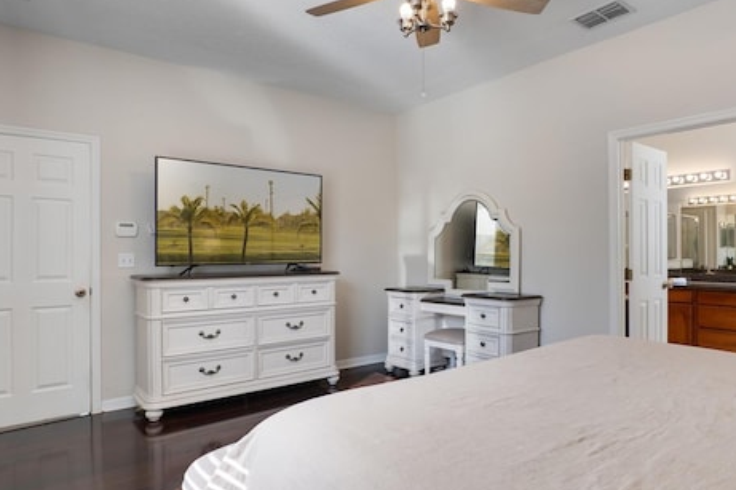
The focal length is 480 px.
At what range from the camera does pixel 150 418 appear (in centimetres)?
334

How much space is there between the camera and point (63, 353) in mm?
3511

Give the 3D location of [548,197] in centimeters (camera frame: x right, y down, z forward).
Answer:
(146, -38, 376)

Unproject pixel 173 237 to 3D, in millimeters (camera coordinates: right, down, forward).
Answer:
(-1484, -58, 3785)

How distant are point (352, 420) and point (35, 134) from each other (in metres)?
3.37

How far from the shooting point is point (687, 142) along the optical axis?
521 centimetres

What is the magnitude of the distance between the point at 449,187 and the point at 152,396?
3.06 m

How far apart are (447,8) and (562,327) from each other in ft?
8.21

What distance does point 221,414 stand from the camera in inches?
138

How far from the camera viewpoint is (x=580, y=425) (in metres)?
1.16

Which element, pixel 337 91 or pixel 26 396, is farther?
pixel 337 91

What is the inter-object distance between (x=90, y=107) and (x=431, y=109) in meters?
2.95

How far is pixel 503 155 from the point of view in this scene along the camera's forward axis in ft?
13.5

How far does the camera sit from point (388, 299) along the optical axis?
4734 millimetres

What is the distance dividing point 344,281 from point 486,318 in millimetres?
1692

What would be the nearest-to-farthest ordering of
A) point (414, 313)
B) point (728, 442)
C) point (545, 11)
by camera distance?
point (728, 442) < point (545, 11) < point (414, 313)

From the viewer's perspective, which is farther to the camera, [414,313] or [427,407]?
[414,313]

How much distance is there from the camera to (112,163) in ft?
12.2

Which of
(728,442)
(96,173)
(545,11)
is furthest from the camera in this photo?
(96,173)

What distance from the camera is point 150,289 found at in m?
3.41

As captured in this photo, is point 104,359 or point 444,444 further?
point 104,359

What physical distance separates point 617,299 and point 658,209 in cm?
101

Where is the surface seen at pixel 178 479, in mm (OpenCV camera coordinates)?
(-965, 1206, 2502)
